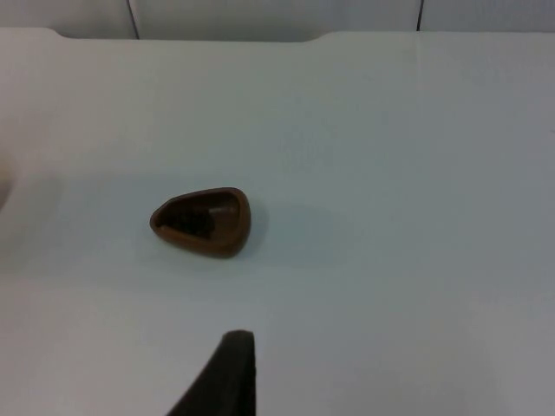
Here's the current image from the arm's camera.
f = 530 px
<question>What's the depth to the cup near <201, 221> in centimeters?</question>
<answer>49.6 centimetres.</answer>
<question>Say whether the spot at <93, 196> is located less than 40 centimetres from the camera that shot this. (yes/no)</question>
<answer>No.</answer>
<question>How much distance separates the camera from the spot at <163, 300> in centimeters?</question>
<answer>45.8 centimetres.</answer>
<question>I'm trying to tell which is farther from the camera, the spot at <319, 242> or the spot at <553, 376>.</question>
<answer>The spot at <319, 242>.</answer>
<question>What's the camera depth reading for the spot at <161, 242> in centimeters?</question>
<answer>50.0 centimetres.</answer>
